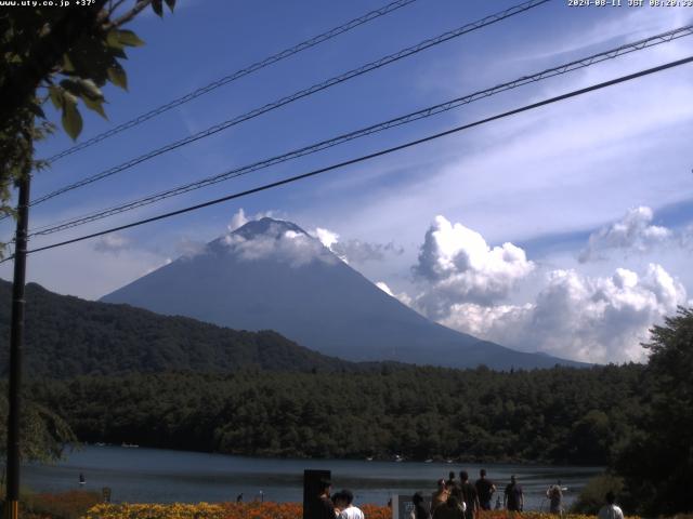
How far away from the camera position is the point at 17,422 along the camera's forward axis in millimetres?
14141

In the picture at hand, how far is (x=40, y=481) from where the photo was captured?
172 feet

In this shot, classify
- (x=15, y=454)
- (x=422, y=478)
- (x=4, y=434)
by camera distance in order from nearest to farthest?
(x=15, y=454)
(x=4, y=434)
(x=422, y=478)

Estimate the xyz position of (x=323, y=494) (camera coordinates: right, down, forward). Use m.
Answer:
(-0.26, 2.66, 10.46)

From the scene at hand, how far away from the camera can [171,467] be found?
238ft

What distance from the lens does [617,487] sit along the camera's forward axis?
29.7m

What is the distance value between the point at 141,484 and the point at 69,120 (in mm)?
49656

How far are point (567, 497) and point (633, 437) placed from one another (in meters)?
13.9

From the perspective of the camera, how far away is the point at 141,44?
3662 millimetres

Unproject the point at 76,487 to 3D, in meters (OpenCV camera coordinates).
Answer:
(-13.60, 11.48, 46.66)

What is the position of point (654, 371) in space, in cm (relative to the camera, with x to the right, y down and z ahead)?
(1070, 389, 3219)

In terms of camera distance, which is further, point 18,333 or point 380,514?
point 380,514

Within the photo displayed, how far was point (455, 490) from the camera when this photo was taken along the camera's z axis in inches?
538

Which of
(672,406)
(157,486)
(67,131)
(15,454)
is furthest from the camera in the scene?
(157,486)

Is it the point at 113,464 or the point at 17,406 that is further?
the point at 113,464

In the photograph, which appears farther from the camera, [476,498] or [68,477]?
[68,477]

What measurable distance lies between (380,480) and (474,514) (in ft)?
151

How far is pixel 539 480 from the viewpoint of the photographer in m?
64.0

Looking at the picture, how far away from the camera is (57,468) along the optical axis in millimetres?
69875

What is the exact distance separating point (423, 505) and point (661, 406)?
61.9 feet

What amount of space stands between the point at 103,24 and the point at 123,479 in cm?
5596

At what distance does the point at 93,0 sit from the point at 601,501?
26.6 m

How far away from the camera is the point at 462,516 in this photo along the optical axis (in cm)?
1164
